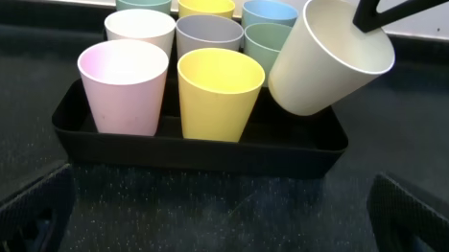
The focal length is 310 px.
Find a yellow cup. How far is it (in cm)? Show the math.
Pixel: (219, 94)
Edges: (178, 92), (257, 96)
Apparent size = sqrt((257 - 178)^2 + (96 - 92)^2) = 79 px
Physical size: about 6.7 cm
Depth = focal length * physical size / apparent size = 310 * 6.7 / 79 = 26.3 cm
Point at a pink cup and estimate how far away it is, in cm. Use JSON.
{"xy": [124, 85], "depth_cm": 23.9}
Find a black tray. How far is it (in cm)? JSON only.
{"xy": [193, 152], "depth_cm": 27.1}
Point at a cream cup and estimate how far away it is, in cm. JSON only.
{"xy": [327, 57], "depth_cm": 22.0}
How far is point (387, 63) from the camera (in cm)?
23.3
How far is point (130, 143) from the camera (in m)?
0.265
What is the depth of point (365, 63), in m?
0.252
